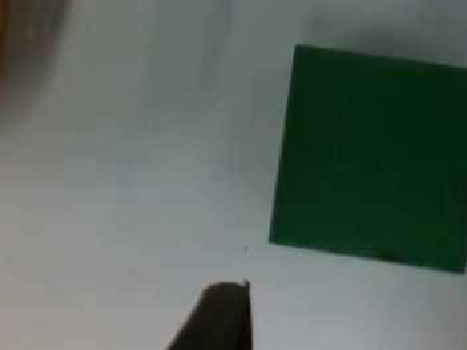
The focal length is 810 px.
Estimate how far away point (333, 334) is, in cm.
24.5
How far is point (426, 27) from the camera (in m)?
0.25
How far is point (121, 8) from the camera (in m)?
0.26
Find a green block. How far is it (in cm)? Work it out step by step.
Pixel: (383, 131)
Edge pixels: (367, 256), (394, 59)
Size in pixels = sqrt((394 - 367)^2 + (256 - 59)^2) = 199 px
Physical size ≈ 4.9 cm
Distance from the camera = focal length * physical size / size in pixels = 810 * 4.9 / 199 = 19.9 cm
